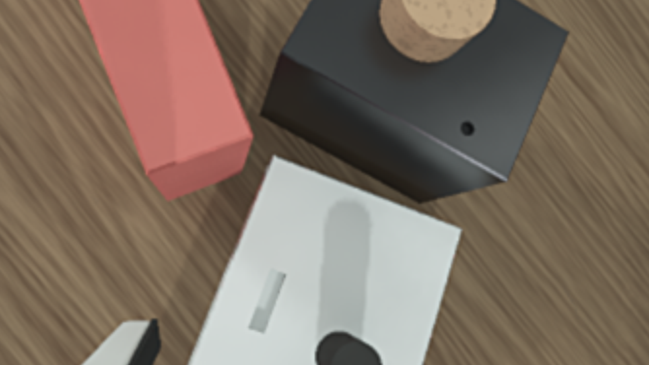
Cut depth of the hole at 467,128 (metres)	0.004
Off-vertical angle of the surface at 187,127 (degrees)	90
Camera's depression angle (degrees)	77
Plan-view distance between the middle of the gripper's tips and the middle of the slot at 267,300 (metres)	0.026
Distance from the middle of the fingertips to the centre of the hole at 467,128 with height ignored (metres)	0.056
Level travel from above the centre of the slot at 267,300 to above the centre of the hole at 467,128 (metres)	0.071
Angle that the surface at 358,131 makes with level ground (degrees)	90
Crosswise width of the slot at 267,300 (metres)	0.006
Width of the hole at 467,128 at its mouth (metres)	0.004
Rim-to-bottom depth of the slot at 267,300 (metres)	0.005
